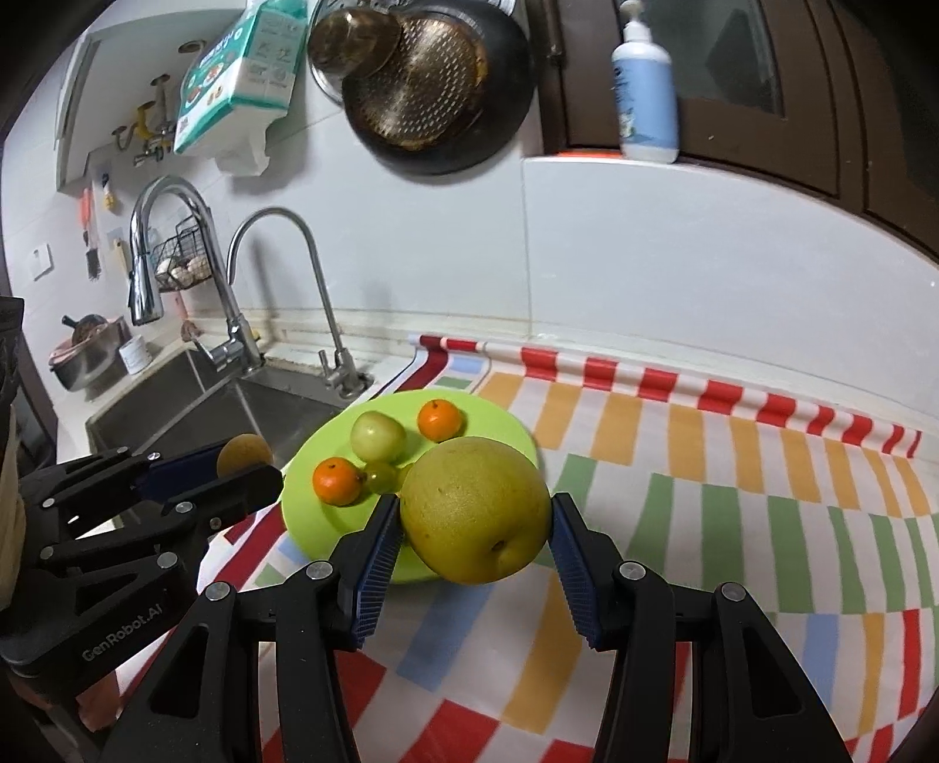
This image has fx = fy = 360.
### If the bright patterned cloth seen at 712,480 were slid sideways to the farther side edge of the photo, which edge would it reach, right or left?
Left

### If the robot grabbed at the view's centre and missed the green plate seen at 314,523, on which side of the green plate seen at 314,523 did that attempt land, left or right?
Right

